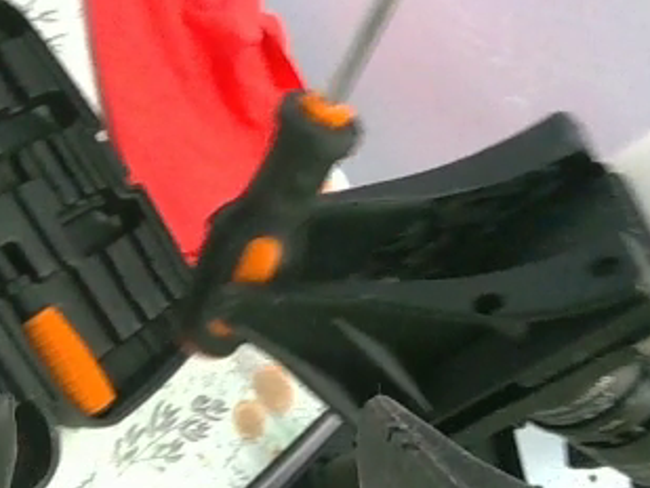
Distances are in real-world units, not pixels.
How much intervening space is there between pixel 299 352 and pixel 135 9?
1.392 ft

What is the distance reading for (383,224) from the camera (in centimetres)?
27.7

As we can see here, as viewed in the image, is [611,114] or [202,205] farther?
[611,114]

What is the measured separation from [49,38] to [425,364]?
0.404 meters

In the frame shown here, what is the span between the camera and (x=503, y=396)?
26.2 cm

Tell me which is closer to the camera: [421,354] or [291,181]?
[291,181]

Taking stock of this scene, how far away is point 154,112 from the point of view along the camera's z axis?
585 millimetres

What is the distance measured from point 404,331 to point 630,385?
0.086m

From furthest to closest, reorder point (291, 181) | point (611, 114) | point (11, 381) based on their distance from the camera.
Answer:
point (611, 114)
point (11, 381)
point (291, 181)

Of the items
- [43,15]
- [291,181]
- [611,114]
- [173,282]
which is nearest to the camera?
[291,181]

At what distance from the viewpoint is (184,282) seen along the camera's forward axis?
520 millimetres

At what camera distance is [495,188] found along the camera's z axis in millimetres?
273

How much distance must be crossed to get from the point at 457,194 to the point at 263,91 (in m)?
0.423

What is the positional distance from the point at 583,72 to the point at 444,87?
11.7 cm

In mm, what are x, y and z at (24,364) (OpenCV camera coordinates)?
(-154, 62, 399)

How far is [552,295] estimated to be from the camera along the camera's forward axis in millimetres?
237

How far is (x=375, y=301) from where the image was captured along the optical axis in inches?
9.56

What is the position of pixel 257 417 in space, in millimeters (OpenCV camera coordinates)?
(-48, 122, 568)

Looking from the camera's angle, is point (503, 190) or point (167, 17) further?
point (167, 17)

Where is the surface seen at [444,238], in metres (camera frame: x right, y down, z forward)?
(0.039, -0.001, 0.285)

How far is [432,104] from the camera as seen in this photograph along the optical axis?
2.582 ft

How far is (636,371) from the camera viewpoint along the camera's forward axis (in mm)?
284

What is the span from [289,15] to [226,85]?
7.89 inches
